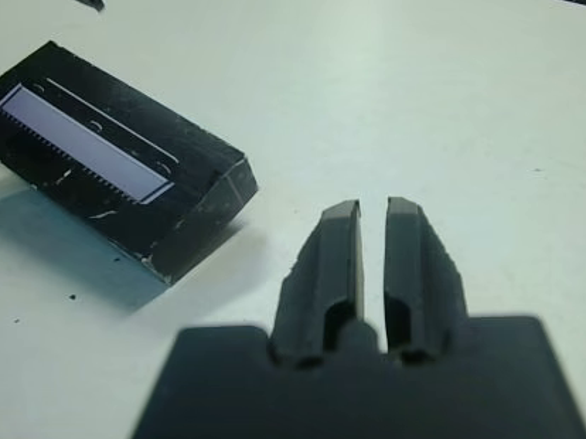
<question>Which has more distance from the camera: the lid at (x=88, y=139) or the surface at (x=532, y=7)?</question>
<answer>The surface at (x=532, y=7) sits farther back.</answer>
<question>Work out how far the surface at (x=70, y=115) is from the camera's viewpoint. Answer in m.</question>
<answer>It's about 0.182 m away.</answer>
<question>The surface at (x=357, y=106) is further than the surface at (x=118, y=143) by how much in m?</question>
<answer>Just about 0.109 m.</answer>
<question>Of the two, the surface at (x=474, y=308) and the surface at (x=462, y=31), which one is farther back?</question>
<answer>The surface at (x=462, y=31) sits farther back.</answer>
